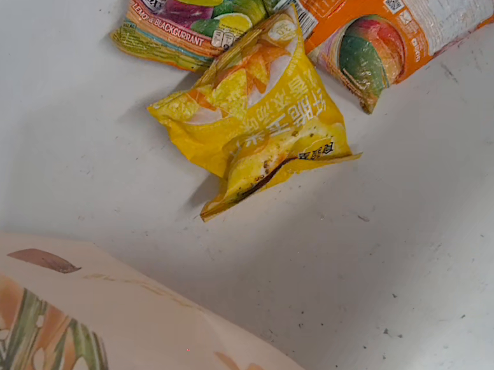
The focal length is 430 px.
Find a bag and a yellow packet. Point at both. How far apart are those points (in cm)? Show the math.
Bag: at (383, 15), depth ≈ 30.8 cm
Yellow packet: at (256, 124), depth ≈ 31.9 cm
Difference across the image ≈ 11.4 cm
Depth difference = 31.9 − 30.8 = 1.1 cm
Total distance = √(difference across the image² + depth difference²) = √(11.4² + 1.1²) = 11.5 cm
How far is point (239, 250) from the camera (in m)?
0.34
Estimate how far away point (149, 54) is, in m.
0.36
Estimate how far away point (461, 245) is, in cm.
31.5
